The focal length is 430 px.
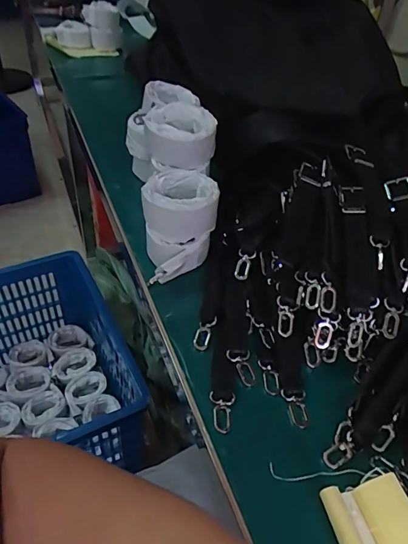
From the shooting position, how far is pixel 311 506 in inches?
14.61

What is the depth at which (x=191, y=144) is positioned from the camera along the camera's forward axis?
1.944 feet

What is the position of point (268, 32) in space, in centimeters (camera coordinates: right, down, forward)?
(9.8, -36.8, 65.4)

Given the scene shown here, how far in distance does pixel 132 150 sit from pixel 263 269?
325 millimetres

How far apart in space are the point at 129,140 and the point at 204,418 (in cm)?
46.9

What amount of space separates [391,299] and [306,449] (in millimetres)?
184

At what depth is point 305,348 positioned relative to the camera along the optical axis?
0.477 m

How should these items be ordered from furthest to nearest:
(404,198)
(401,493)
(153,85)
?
(153,85) > (404,198) > (401,493)

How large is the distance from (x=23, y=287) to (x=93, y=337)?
0.739ft

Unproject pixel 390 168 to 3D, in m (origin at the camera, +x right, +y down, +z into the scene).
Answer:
(0.271, -0.150, 0.618)

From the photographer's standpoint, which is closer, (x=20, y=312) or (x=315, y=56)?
(x=315, y=56)

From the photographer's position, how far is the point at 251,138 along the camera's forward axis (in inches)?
25.95

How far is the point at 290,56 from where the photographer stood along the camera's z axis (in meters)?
0.719

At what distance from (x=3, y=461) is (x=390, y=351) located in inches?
14.95

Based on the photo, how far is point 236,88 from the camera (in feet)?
2.242

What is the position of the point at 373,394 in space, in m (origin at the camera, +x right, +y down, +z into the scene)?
(0.173, 0.126, 0.435)

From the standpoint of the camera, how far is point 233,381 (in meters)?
0.459

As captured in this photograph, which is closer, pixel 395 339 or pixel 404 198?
pixel 395 339

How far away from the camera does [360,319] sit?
455 millimetres

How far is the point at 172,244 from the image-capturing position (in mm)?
554

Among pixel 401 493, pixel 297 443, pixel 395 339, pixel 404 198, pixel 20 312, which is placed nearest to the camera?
pixel 401 493

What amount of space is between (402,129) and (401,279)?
1.022ft
